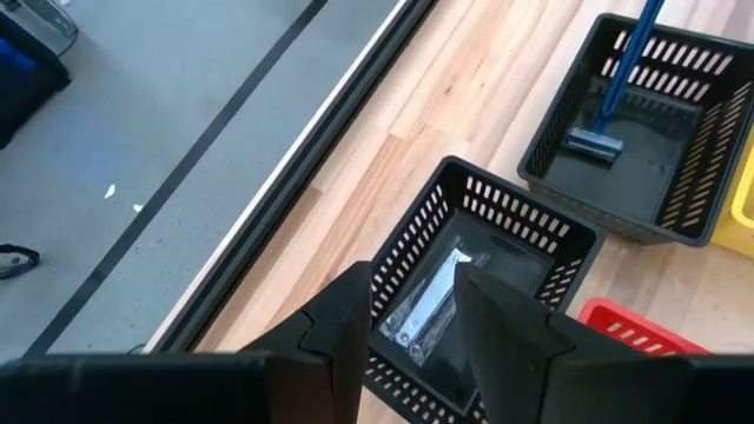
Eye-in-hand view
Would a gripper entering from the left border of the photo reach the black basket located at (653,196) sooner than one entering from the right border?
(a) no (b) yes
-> a
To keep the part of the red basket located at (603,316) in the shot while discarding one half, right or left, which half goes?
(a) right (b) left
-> b
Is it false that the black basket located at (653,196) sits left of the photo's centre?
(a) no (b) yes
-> b
